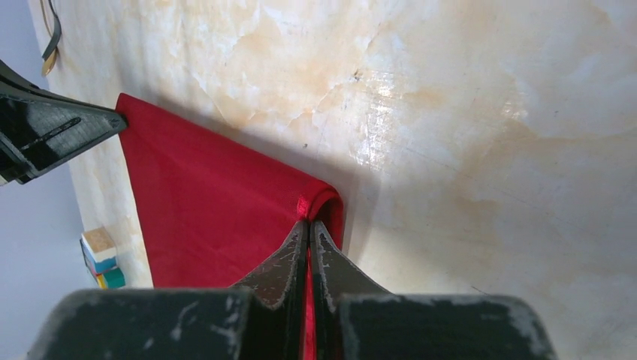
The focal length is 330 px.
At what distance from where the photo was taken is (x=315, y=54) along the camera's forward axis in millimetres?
150

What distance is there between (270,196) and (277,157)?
2.8 cm

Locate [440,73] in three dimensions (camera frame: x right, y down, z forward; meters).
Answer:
(0.043, -0.039, 0.114)

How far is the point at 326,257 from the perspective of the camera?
0.098m

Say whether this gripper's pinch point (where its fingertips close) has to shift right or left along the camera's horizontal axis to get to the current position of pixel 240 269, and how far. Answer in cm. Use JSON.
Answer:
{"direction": "left", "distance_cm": 5.1}

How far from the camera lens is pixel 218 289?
34 mm

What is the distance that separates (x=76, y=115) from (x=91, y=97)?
0.589ft

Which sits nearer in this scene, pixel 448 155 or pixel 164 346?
pixel 164 346

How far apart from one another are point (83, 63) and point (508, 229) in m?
0.488

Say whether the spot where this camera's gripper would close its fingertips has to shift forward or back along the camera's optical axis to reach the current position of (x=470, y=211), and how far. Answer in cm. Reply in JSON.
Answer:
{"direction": "back", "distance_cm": 3.0}

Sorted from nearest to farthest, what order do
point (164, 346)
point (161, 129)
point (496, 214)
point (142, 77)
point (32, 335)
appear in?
point (164, 346)
point (496, 214)
point (161, 129)
point (142, 77)
point (32, 335)

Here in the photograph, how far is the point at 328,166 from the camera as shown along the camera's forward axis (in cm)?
16.2

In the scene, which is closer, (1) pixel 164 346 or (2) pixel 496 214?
(1) pixel 164 346

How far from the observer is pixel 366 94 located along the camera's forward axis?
0.137 metres

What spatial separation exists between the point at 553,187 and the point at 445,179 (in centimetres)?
3.4

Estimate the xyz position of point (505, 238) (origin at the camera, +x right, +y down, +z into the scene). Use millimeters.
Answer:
(65, 20, 113)

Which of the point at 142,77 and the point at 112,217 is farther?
the point at 112,217

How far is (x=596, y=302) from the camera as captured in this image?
99mm

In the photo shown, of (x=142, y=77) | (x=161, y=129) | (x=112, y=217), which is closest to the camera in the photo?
(x=161, y=129)

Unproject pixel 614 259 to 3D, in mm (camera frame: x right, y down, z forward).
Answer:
(86, 23, 94)

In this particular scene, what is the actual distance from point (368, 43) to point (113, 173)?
429 millimetres

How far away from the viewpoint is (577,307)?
4.07 inches

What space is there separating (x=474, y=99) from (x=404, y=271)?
7.9 centimetres

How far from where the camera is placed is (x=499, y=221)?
113 millimetres

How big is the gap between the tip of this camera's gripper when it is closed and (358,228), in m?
0.026

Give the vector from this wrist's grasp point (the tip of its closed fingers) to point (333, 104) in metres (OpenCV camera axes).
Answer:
(0.011, -0.056, 0.001)

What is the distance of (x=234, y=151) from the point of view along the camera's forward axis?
0.197 m
